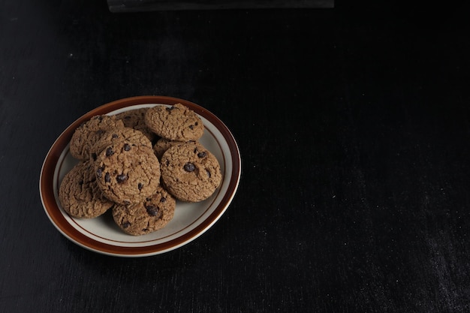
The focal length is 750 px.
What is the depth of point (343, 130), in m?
0.833
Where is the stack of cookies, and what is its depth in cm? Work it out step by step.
Location: (138, 167)
Opposite edges: (58, 191), (207, 150)
Size in the image = sqrt((207 - 58)^2 + (191 - 150)^2) = 155 px
Actual size ≈ 14.7 cm
Distance from the camera = focal length * actual size / size in the image = 750 * 14.7 / 155 = 71.1 cm
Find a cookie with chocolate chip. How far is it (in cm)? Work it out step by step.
Location: (127, 173)
Opposite edges: (94, 167), (159, 178)
Size in the image = sqrt((159 - 94)^2 + (178 - 167)^2) = 66 px
Actual size ≈ 6.0 cm
Distance from the camera = focal length * actual size / size in the image = 750 * 6.0 / 66 = 68.2 cm
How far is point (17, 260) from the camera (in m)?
0.729
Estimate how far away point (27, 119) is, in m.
0.845
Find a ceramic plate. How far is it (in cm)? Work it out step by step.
Location: (185, 212)
Opposite edges: (45, 210), (240, 168)
Size in the image = sqrt((240 - 45)^2 + (210 - 168)^2) = 199 px
Actual size ≈ 19.1 cm
Distance from the camera = focal length * actual size / size in the image = 750 * 19.1 / 199 = 72.0 cm
